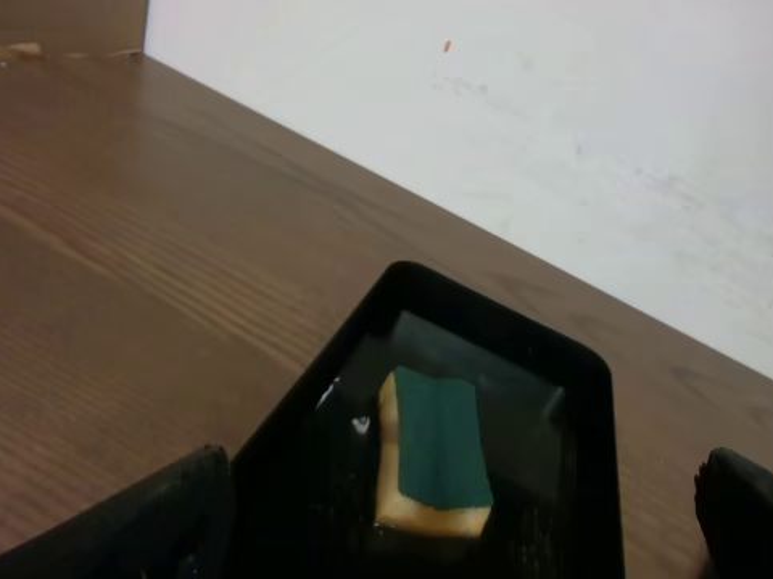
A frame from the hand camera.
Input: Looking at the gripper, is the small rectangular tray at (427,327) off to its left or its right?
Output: Left
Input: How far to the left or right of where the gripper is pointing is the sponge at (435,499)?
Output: Left: 0.014 m
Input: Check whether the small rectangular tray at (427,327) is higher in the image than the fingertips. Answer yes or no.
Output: Yes
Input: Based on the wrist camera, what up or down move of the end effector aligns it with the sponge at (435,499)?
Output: Down: 0.128 m
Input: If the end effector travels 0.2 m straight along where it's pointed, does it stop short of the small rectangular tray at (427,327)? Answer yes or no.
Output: Yes
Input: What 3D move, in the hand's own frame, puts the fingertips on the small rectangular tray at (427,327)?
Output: Left: 0.031 m, then down: 0.136 m, then forward: 0.287 m
